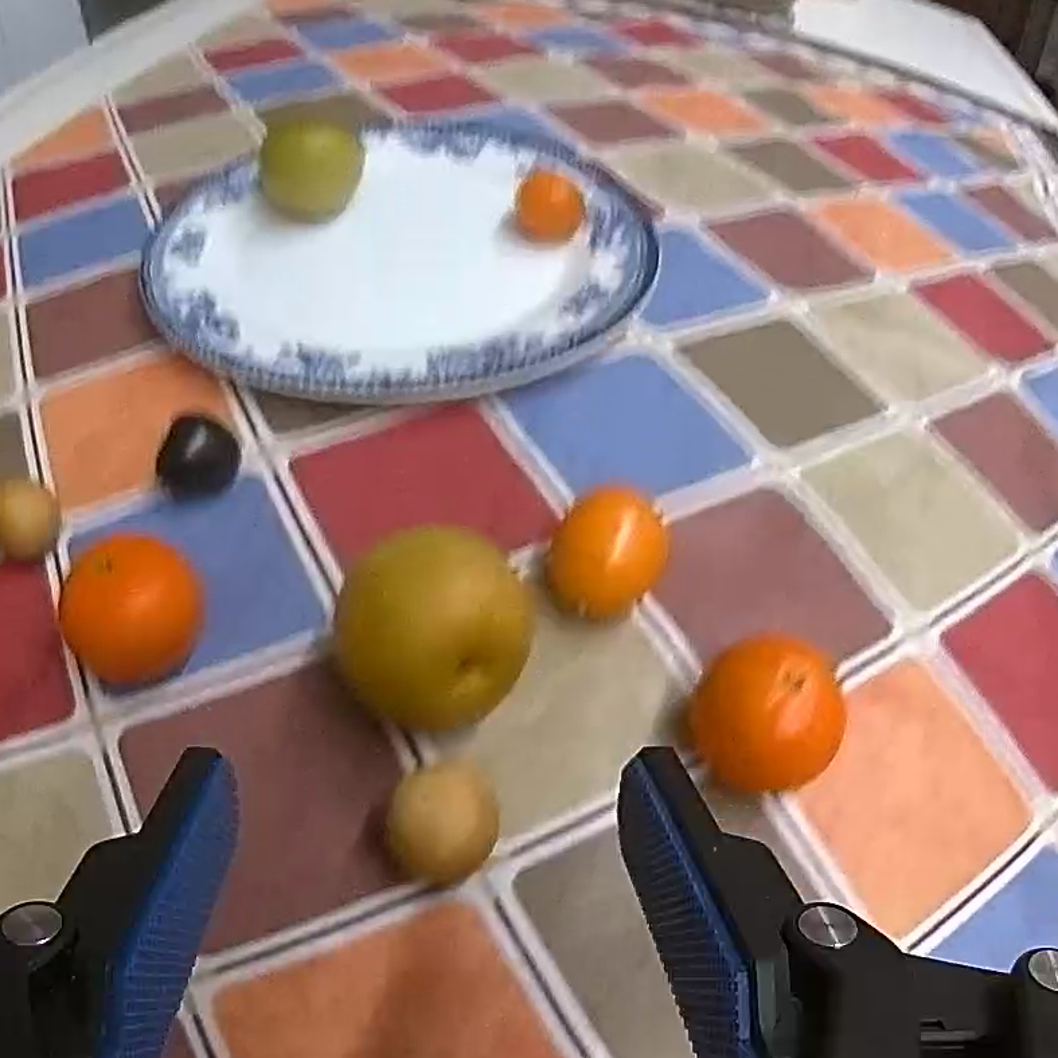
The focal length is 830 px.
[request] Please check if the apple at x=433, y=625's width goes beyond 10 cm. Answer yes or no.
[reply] No
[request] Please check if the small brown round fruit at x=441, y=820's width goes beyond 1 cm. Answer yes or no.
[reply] Yes
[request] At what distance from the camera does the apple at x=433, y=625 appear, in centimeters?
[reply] The depth is 18.1 cm.
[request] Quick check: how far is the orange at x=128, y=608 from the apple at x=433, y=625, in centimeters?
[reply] Roughly 7.9 cm.
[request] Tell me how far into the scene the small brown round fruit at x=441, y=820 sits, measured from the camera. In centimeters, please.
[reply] Estimated at 17.4 cm.
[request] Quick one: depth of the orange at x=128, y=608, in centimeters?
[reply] That's 20.0 cm.
